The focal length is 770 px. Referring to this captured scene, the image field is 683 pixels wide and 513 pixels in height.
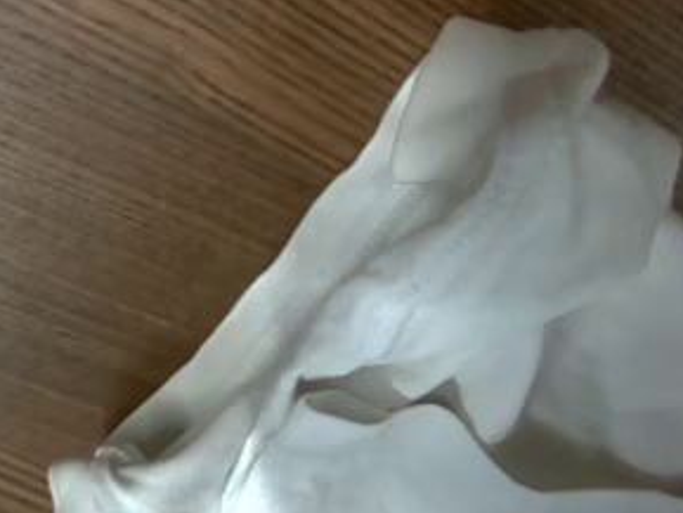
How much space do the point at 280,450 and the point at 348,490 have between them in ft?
0.07

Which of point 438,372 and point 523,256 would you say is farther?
point 438,372

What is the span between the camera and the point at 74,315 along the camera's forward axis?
19.4 cm

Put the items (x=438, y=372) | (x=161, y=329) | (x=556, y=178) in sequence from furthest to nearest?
(x=161, y=329), (x=438, y=372), (x=556, y=178)

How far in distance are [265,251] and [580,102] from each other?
0.267 feet

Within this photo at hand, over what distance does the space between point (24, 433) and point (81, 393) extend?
0.02 metres

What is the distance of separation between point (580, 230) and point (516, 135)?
2.2 centimetres

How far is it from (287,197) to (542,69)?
0.07 m

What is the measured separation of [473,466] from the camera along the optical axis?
186 millimetres

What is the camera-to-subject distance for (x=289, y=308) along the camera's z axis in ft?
0.61

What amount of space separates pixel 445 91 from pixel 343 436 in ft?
0.28

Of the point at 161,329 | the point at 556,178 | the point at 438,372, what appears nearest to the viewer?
the point at 556,178

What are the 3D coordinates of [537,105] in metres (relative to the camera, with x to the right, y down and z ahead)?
(0.033, -0.026, 0.139)

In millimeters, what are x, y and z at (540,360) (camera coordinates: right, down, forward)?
(43, 23, 175)

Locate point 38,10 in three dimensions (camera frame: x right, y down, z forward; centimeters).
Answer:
(-6.4, -5.2, 15.8)

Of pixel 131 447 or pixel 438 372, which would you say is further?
pixel 131 447

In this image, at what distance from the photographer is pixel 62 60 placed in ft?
0.54

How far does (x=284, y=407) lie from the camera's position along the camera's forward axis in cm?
18.0

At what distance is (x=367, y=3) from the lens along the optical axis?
0.16 m

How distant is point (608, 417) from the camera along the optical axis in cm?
18.3

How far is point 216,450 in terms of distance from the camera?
7.25 inches

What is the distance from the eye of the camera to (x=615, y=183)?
145mm

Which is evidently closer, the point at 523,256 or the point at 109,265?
the point at 523,256
